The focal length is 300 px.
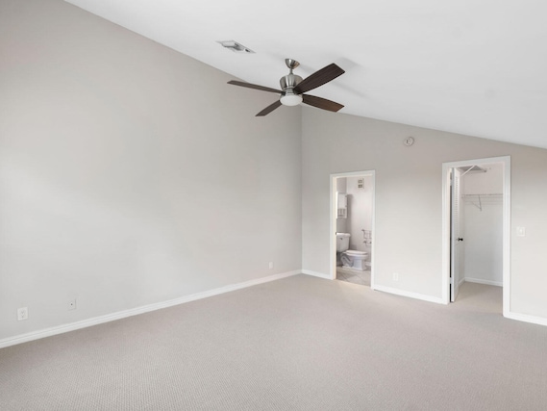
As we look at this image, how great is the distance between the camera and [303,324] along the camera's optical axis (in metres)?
3.50

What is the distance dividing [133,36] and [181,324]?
11.6ft

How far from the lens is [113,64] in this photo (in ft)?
11.7

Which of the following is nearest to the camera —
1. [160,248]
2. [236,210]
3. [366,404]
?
[366,404]

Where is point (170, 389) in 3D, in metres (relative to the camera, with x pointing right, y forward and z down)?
(-0.78, 2.26, 1.38)

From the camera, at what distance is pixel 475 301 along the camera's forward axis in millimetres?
4366

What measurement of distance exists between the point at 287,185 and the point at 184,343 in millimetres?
3425

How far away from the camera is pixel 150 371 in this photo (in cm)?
250

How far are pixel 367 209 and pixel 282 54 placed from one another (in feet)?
16.2

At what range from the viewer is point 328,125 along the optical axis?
5.51m

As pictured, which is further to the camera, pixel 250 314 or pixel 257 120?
pixel 257 120

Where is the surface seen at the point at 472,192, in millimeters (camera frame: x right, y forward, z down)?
(3557, 5534, -241)

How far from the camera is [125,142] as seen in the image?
3662 mm

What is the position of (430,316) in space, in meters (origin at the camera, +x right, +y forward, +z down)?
(1.93, 3.80, 1.37)

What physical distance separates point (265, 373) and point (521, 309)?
3228mm

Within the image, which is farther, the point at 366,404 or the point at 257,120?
the point at 257,120

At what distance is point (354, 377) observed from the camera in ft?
8.03

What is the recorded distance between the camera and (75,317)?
329 centimetres

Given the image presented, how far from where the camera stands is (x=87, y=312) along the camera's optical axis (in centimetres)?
337

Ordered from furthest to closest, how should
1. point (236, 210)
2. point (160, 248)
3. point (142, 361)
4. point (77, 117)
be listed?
point (236, 210), point (160, 248), point (77, 117), point (142, 361)

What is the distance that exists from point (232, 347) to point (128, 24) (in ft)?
12.5

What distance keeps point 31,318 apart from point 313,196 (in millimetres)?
4458

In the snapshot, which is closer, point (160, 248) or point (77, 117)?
point (77, 117)
